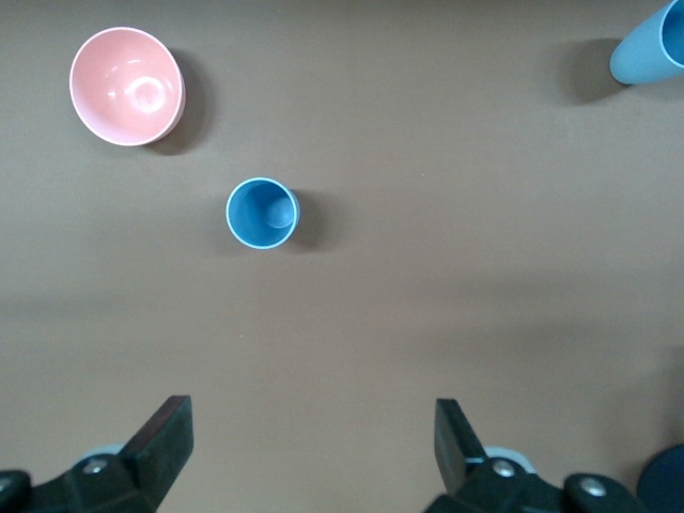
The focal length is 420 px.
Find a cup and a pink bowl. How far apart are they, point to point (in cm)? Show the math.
Cup: pixel (262, 208), depth ≈ 55.4 cm
Pink bowl: pixel (126, 88), depth ≈ 52.6 cm
Offset in the image plane ≈ 22.8 cm
Depth offset = 55.4 - 52.6 = 2.8 cm
Total distance = √(offset in the image plane² + depth offset²) = √(22.8² + 2.8²) = 23.0 cm
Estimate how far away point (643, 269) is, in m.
0.56
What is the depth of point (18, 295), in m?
0.59
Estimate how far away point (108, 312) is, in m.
0.59
